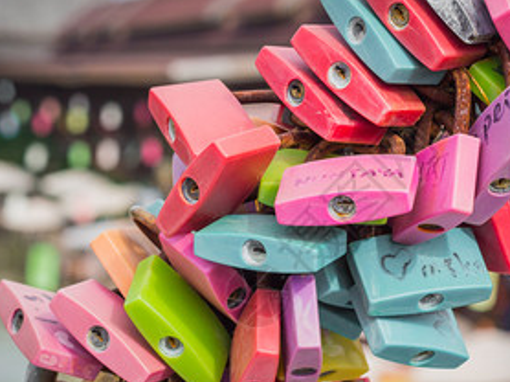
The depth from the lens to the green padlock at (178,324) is 374 millimetres.
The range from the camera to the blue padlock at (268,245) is 356 millimetres.
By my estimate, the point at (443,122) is 374 millimetres from the camera.
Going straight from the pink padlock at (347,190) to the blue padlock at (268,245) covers 25 millimetres.
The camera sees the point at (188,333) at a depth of 375 millimetres.
